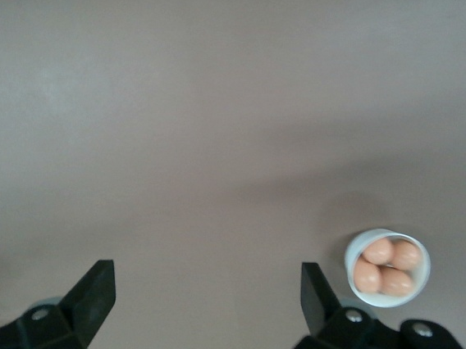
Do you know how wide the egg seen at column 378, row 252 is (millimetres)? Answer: roughly 42 mm
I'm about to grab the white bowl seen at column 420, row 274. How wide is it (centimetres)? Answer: Probably around 12.2 cm.
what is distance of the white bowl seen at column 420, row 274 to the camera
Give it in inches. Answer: I'd say 18.3 in.
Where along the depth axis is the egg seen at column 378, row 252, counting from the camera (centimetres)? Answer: About 44.6 cm from the camera.
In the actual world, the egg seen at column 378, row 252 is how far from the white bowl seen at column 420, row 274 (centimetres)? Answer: Best guess: 8.3 cm.
